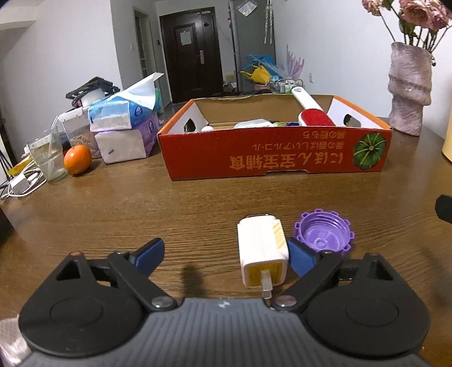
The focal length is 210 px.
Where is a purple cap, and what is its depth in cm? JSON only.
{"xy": [323, 233], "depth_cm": 17.0}
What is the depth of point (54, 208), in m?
0.269
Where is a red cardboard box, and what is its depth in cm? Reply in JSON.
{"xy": [277, 158], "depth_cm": 26.0}
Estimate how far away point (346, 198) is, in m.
0.223
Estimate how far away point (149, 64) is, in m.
3.176
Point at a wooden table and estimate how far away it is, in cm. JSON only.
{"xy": [113, 203], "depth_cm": 26.4}
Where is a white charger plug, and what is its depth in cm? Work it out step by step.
Pixel: (263, 248)
Opposite edges: (240, 259), (288, 254)
Apparent size = sqrt((288 - 240)**2 + (259 - 254)**2) = 48 px
Physical size ~ 3.2 cm
Depth = focal length * physical size / apparent size = 210 * 3.2 / 48 = 14.0 cm
